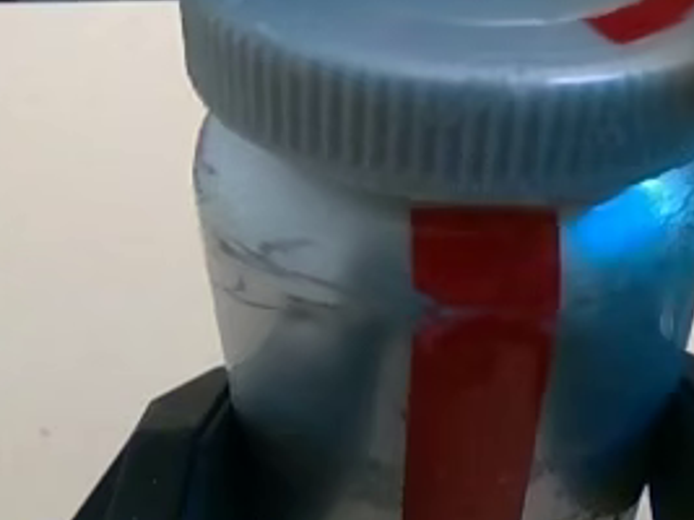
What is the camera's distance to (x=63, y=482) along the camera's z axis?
311 millimetres

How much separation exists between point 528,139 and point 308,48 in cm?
1.8

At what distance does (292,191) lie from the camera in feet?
0.287

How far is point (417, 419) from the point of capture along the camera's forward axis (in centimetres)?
9.3

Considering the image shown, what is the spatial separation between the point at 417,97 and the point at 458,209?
1.0 centimetres

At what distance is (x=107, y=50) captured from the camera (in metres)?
0.601

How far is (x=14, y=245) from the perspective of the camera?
42.5cm

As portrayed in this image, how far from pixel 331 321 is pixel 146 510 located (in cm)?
2.4

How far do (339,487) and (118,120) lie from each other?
445 millimetres

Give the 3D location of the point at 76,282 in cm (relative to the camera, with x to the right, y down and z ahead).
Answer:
(-10.4, 0.9, 40.2)

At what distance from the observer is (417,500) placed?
0.325 ft

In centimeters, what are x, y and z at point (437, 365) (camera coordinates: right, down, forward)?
(0.8, 0.9, 8.9)

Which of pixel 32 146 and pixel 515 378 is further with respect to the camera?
pixel 32 146

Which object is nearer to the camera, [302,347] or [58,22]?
[302,347]

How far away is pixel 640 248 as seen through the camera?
0.284 feet

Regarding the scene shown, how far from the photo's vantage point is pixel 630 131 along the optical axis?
0.079 meters

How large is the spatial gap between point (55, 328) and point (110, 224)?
72 mm

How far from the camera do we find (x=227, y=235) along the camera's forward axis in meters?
0.094

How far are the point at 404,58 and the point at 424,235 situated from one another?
0.047ft

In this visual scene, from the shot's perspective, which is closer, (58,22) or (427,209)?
(427,209)

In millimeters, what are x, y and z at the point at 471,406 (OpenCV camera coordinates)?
(11, 13, 91)
